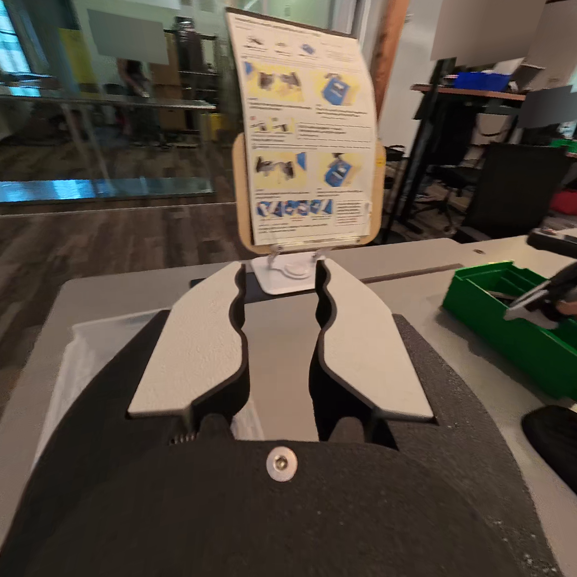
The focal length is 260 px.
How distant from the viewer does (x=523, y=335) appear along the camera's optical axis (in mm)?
506

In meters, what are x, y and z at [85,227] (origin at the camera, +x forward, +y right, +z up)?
(2.199, -1.745, 0.530)

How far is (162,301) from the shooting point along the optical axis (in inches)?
22.72

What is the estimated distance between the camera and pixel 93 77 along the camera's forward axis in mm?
4612

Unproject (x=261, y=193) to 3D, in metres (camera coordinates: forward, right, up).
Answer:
(0.504, -0.054, 0.187)

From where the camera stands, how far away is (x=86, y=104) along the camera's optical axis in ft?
6.953

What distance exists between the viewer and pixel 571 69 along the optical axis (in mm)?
4879

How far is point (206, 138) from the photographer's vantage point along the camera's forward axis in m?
4.856

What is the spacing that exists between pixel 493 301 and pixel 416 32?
5.752 meters

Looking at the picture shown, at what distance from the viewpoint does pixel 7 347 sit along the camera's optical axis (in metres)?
1.252

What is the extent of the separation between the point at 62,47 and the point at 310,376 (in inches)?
273.33

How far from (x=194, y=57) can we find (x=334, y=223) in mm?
6132

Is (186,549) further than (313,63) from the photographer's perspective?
No

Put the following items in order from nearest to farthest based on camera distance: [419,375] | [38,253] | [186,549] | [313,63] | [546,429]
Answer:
[186,549], [419,375], [546,429], [313,63], [38,253]

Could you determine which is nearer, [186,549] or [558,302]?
[186,549]

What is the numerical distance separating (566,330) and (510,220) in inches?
44.59

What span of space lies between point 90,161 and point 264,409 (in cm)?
472.6

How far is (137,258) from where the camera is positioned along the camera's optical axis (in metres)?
1.901

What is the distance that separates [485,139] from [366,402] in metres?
4.605

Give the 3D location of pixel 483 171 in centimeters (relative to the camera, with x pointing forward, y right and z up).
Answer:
(133.9, 99.8, 60.2)

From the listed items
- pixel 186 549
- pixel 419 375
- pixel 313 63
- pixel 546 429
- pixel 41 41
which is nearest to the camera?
pixel 186 549

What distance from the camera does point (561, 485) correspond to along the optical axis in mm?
381

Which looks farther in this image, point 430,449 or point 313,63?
point 313,63
